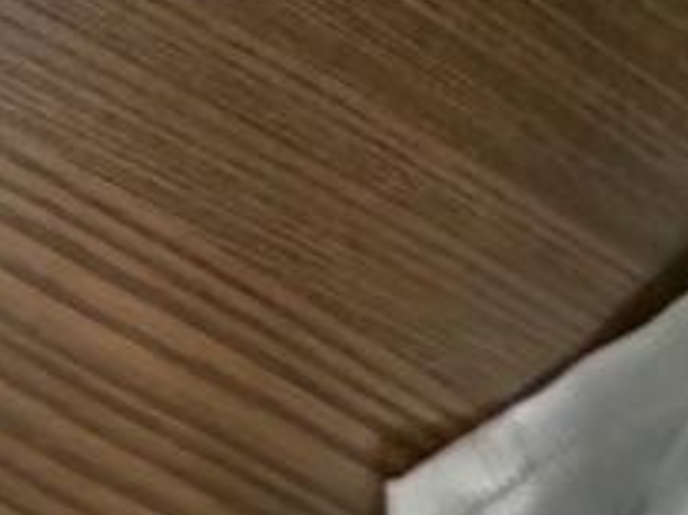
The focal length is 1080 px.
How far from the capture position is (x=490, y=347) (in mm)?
190

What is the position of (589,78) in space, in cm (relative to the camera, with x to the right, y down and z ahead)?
(3.8, -2.7, 16.9)

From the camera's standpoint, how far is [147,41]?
16.5 centimetres

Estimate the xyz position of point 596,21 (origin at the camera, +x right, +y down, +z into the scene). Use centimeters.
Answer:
(3.8, -3.5, 16.5)

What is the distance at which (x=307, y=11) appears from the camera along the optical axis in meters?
0.164

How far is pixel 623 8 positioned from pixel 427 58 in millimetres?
30

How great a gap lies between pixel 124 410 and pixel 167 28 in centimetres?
6.8

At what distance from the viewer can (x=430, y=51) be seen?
167mm

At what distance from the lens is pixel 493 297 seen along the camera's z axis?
0.185 meters

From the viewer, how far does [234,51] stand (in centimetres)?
16.6

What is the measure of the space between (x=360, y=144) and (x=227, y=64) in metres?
0.024

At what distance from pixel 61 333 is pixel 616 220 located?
95 millimetres

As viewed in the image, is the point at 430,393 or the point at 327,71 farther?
the point at 430,393

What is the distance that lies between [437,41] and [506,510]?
92 millimetres

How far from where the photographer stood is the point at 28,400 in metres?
0.191

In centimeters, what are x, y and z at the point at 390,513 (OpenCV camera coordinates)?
(0.9, 5.0, 20.5)

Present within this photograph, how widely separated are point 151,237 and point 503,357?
0.064m

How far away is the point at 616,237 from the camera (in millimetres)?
181

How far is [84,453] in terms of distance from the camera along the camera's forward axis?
0.646 ft
